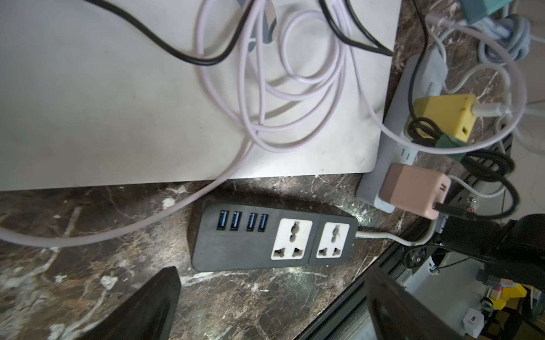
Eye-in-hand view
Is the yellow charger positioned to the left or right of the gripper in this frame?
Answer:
right
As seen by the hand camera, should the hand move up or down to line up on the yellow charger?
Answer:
up
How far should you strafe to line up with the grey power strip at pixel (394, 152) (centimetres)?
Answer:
14.0 to the right
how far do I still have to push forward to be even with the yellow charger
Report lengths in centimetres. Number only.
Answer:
12.6
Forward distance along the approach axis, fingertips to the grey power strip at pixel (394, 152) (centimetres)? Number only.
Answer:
13.7
